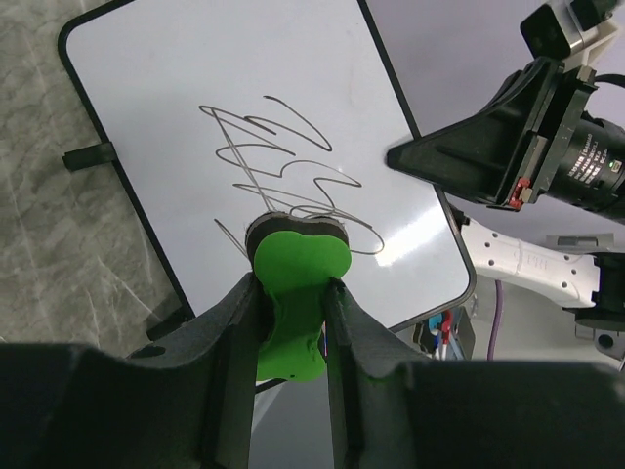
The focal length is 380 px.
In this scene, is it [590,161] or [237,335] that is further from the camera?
[590,161]

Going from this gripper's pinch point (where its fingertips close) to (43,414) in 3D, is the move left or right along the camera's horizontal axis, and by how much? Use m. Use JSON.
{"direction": "left", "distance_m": 0.016}

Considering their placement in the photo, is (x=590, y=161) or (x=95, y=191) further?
(x=95, y=191)

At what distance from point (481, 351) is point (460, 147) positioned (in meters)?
0.904

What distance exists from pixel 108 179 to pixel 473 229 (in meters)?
0.390

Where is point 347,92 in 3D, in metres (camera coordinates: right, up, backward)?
(0.026, 0.104, -0.273)

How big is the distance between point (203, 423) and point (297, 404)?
442 millimetres

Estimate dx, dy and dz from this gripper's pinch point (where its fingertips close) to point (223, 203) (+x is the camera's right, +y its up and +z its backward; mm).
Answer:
(-59, 42, -132)

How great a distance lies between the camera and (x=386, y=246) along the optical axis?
0.285 meters

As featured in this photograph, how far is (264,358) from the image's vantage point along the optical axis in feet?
0.473

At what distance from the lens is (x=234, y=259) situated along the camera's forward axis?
11.23 inches

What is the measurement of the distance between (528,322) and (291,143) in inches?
37.43

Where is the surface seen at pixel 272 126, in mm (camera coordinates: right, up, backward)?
(-27, 80, -276)

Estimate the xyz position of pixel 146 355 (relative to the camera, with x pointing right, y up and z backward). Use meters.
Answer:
(-0.031, -0.022, -0.072)

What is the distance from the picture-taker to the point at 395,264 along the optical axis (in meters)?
0.287

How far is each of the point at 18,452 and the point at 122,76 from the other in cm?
29.6

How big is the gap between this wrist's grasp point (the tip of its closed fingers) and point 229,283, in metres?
0.149

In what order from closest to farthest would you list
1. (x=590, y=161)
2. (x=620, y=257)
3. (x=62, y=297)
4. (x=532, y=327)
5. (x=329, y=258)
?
(x=329, y=258) → (x=590, y=161) → (x=62, y=297) → (x=620, y=257) → (x=532, y=327)

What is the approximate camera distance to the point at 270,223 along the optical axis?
0.129 m

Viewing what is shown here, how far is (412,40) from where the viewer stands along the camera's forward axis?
0.618 m

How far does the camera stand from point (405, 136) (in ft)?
0.909

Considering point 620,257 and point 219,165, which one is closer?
point 219,165

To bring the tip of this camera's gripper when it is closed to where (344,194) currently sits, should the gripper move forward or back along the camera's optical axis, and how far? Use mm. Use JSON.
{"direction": "forward", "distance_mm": 132}

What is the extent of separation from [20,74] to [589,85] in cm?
36.5

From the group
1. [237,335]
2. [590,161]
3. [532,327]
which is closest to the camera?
[237,335]

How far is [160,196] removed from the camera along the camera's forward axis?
279mm

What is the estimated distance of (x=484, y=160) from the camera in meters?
0.262
